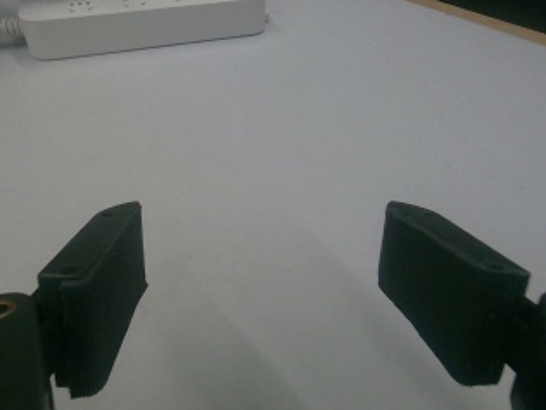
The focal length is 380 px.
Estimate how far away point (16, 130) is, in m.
0.232
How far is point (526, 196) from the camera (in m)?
0.204
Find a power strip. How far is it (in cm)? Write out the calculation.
Pixel: (76, 25)
Edge pixels: (21, 26), (263, 26)
Span in pixels = 263 - 21 = 242 px
Real span ≈ 19.6 cm
Depth = focal length · real span / span in pixels = 380 · 19.6 / 242 = 30.8 cm
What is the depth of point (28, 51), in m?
0.308
